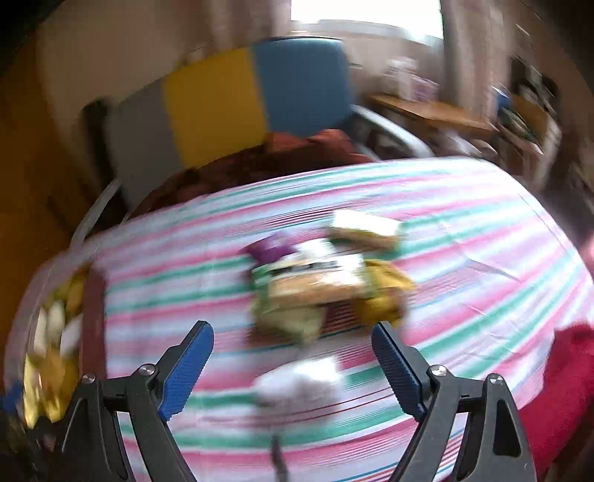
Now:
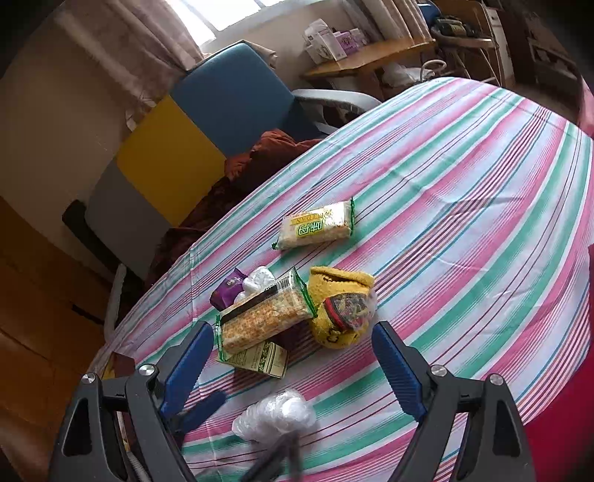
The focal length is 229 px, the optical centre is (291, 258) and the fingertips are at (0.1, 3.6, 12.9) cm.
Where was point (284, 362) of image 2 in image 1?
[318, 332]
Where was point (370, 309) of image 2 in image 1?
[407, 308]
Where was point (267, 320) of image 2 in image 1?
[326, 287]
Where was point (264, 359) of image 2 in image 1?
[306, 322]
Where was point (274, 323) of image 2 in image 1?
[333, 292]
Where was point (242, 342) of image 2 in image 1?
[294, 299]
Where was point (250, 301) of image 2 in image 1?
[310, 266]
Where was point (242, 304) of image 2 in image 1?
[300, 265]
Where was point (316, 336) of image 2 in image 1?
[365, 315]
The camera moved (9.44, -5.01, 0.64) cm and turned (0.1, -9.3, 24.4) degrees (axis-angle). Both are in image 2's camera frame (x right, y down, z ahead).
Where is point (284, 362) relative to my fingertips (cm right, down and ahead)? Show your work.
Match in image 1: (318, 332)
Lens distortion: small
Without the rotation = (318, 332) rotated by (-0.1, 9.3, -24.4) degrees = (386, 309)
Parallax in x = 386 − 284 = 102 px
Pixels from centre = 386 − 291 = 95 px
Depth = (focal length × move right − pixels from centre × move ahead) ÷ parallax = (229 × 9.44 − 95 × 0.64) ÷ 102 = (2161.76 − 60.8) ÷ 102 = 2100.96 ÷ 102 = 20.6 cm
Right of the camera ≈ -0.7 cm
Down from the camera ≈ 10.1 cm
Offset = (right, down, depth) − fingertips = (-0.7, 10.1, 20.6) − (0.1, 3.6, 12.9) = (-0.8, 6.5, 7.7) cm
Between the fingers? no
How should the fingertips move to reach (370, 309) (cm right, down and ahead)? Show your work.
Match in image 1: (407, 308)
Lens distortion: too large to triangulate
Depth ≈ 17.4 cm
Right of the camera ≈ 6.3 cm
Down from the camera ≈ 4.1 cm
Offset = (right, down, depth) − fingertips = (6.3, 4.1, 17.4) − (0.1, 3.6, 12.9) = (6.2, 0.5, 4.5) cm
Between the fingers? no
